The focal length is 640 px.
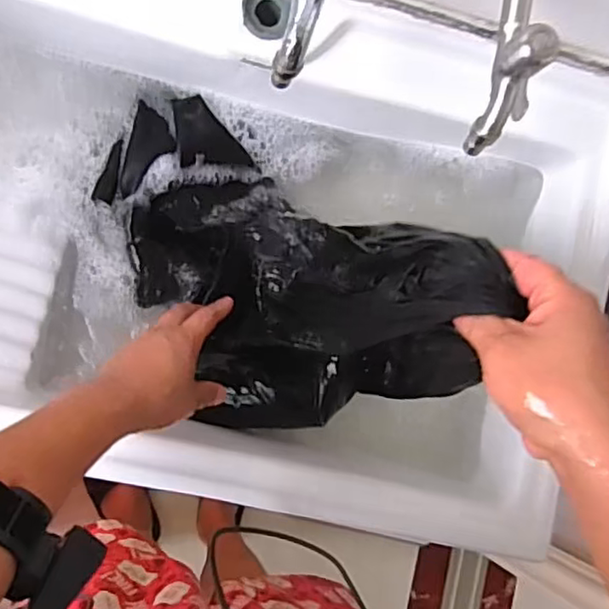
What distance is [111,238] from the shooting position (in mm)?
692

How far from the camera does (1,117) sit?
669 mm

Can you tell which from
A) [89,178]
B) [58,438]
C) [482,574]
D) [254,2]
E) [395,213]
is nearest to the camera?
[58,438]

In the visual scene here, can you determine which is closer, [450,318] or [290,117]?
[450,318]

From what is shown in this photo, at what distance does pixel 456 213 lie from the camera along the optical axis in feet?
2.53

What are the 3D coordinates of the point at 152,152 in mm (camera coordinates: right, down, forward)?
(-167, -164, 695)

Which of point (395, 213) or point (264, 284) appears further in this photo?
point (395, 213)

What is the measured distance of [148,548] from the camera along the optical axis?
31.21 inches

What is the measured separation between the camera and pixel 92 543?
1.322ft

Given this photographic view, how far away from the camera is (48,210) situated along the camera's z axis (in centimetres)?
67.8

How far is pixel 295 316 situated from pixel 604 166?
37.3 centimetres

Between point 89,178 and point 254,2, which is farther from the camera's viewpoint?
point 89,178

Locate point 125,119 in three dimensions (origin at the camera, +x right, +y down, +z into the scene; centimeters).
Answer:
(-20.0, -20.3, 70.4)

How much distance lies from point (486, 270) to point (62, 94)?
505 mm

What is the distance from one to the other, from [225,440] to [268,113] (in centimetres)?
36.9

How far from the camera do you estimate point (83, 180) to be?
2.250 feet

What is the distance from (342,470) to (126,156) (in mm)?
423

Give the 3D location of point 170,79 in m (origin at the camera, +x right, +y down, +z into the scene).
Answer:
(-0.150, -0.246, 0.708)

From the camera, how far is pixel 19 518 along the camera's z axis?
1.165 feet

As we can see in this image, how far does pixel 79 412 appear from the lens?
1.407ft

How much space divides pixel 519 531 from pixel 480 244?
422mm

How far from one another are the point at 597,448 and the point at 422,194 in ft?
1.58

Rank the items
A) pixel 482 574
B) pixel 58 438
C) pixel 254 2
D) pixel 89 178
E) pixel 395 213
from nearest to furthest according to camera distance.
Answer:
pixel 58 438 → pixel 254 2 → pixel 89 178 → pixel 395 213 → pixel 482 574
